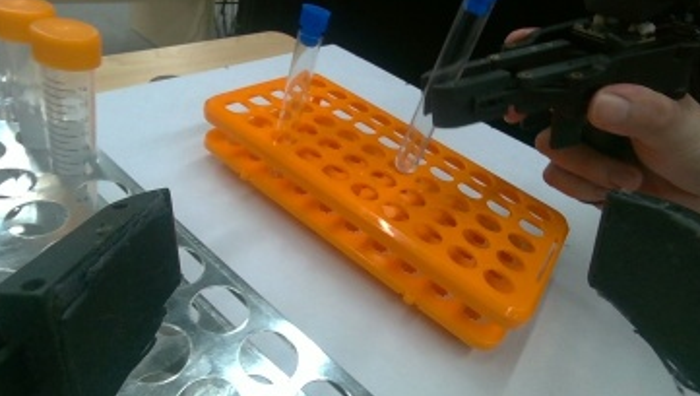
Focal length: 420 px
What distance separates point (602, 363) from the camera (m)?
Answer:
0.27
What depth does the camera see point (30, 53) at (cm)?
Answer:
15
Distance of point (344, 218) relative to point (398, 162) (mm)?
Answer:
50
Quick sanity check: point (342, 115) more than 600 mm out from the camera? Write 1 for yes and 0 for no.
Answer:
0
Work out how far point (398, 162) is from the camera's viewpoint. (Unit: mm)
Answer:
273
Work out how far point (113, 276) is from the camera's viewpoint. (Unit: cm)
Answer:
7
